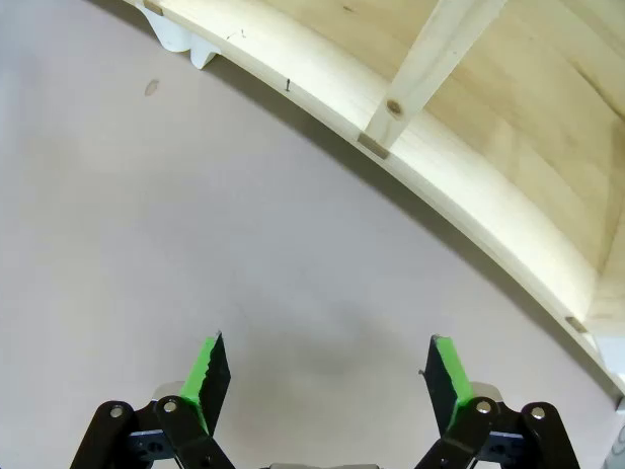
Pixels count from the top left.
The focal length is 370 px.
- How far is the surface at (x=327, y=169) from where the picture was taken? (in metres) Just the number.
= 0.272
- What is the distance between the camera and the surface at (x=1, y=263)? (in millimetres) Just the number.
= 227
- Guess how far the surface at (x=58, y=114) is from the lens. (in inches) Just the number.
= 10.0
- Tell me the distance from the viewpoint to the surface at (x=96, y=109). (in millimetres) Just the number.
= 260
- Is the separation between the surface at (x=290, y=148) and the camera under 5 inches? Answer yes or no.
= No.
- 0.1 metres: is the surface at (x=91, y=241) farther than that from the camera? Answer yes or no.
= Yes.
